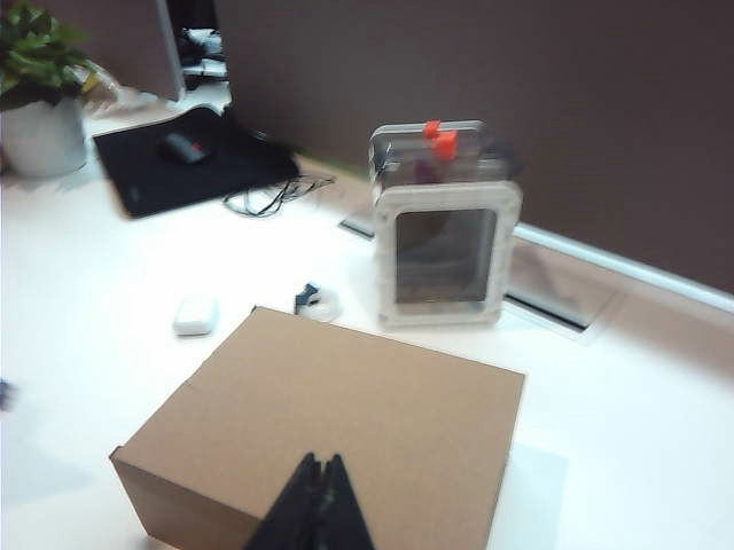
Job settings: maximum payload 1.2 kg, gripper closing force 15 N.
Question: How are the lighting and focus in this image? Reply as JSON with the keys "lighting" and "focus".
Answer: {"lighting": "bright, with overexposed white areas", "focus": "soft, somewhat blurry"}

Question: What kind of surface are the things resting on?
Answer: A white desk or tabletop

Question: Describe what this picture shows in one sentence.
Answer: A closed brown cardboard box sits in front of a clear container with a pale frame and a red-orange piece on top, with a mouse on a black mat, some thin black cables and a potted plant further back.

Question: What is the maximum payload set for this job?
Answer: 1.2 kg

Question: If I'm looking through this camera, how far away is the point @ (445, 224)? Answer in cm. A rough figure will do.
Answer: 51

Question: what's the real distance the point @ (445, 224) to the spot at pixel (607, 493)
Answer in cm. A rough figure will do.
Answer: 27

